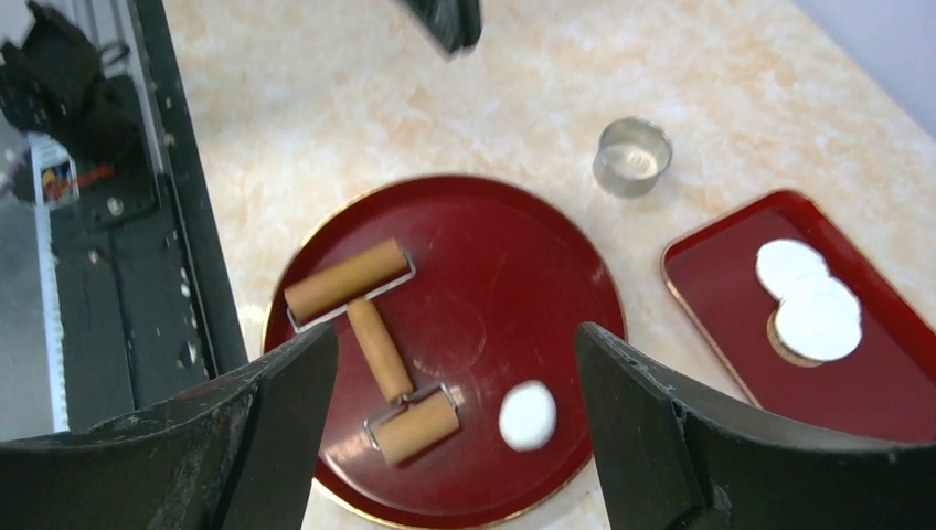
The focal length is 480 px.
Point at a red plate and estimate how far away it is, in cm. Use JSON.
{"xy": [865, 394], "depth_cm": 38.6}
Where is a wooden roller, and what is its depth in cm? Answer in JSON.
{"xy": [372, 267], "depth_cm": 41.8}
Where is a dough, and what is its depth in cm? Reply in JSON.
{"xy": [528, 407], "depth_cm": 37.1}
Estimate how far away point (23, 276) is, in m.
0.45
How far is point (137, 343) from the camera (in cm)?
42.3
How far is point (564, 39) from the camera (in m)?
0.55
